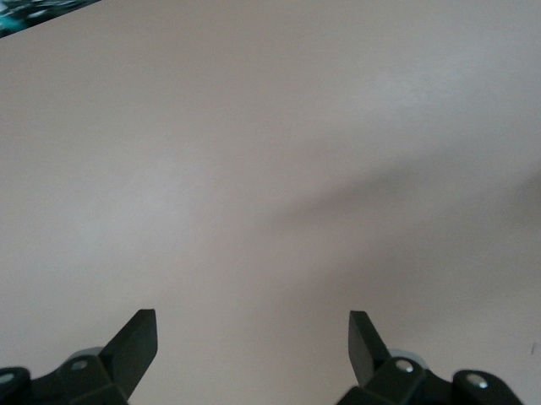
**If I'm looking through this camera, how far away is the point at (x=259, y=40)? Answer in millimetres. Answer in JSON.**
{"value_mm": 437}

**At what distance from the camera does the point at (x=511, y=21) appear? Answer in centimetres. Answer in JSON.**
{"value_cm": 45.0}

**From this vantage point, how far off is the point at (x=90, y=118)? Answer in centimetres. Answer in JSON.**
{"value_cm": 43.8}

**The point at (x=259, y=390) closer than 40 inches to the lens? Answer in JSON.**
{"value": true}

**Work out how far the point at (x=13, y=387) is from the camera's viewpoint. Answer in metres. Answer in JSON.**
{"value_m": 0.094}

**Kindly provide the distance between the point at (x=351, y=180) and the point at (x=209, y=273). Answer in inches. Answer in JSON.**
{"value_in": 9.5}

